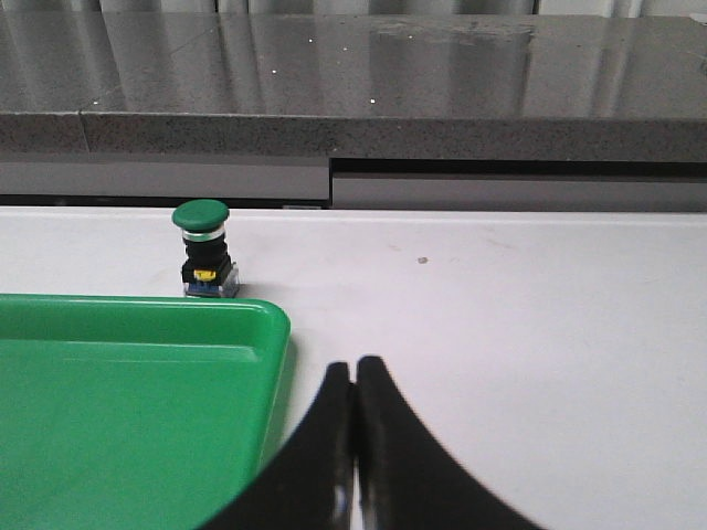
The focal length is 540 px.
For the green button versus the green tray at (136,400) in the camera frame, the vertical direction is up.
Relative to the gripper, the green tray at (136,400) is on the left.
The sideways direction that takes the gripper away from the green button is right.
